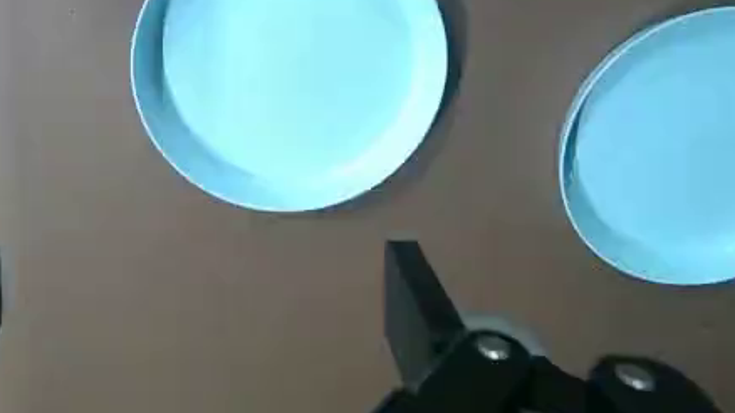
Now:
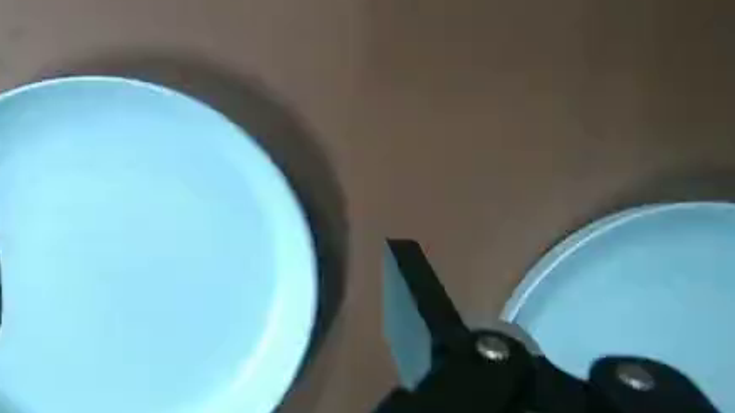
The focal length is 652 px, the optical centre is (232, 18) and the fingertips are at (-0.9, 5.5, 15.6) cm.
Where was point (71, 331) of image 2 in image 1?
[262, 99]
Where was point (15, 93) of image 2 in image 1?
out of view
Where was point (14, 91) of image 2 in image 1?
out of view
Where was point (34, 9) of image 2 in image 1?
out of view
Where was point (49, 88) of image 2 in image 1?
out of view
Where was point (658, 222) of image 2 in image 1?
[704, 23]
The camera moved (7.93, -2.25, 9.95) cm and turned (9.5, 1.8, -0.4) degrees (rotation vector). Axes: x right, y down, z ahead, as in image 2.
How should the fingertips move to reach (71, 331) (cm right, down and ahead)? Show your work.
Same point in image 1: (262, 99)
Lens distortion: small
With the camera's turn undone = (262, 99) rotated by (-9.5, -1.8, 0.4) degrees = (241, 212)
Disparity in x = 241 - 71 = 170 px
Pixels from centre = 241 - 232 = 9 px
Depth = (focal length * move right - pixels from centre * move ahead) / disparity = (652 * 7.93 - 9 * 9.95) / 170 = (5170.36 - 89.55) / 170 = 5080.81 / 170 = 29.9 cm
Right of the camera = (x - centre x) * depth / focal length = (71 - 232) * 29.9 / 652 = -7.4 cm
Down from the camera = (y - centre y) * depth / focal length = (331 - 18) * 29.9 / 652 = 14.4 cm
From the fingertips = (right, down, depth) - fingertips = (-7.4, 14.4, 29.9) - (-0.9, 5.5, 15.6) = (-6.5, 8.9, 14.3) cm
If I closed now, would that point be between the fingertips? no
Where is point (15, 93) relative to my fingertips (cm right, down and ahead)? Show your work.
Same point in image 1: out of view, so can't triangulate
Depth by eye ≈ 27.0 cm
Right of the camera = (x - centre x) * depth / focal length = (15 - 232) * 27.0 / 652 = -9.0 cm
Down from the camera = (y - centre y) * depth / focal length = (93 - 18) * 27.0 / 652 = 3.1 cm
From the fingertips = (right, down, depth) - fingertips = (-9.0, 3.1, 27.0) - (-0.9, 5.5, 15.6) = (-8.1, -2.4, 11.4) cm
If I closed now, would that point be between the fingertips? no
